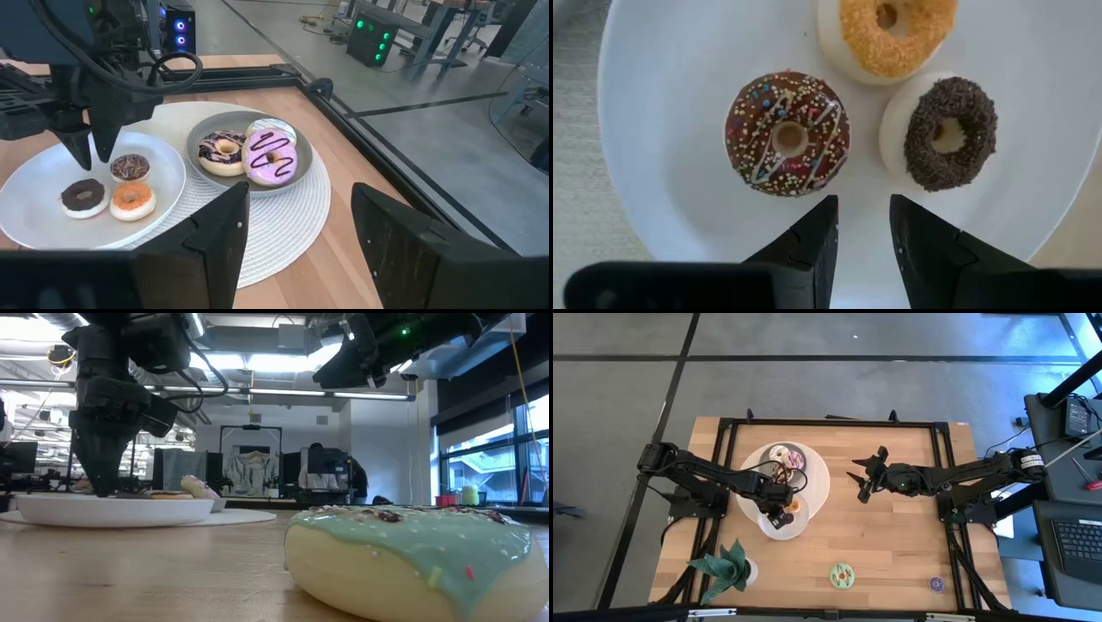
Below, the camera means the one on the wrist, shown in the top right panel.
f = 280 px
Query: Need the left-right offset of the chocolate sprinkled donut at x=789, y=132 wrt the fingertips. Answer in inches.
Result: That's 0.9 in to the left.
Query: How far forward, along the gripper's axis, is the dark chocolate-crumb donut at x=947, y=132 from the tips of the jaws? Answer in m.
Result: Still 0.015 m.
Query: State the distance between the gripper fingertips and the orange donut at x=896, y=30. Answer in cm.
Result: Estimated at 6.5 cm.
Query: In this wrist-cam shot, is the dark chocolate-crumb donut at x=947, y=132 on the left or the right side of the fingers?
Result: Confirmed: right.
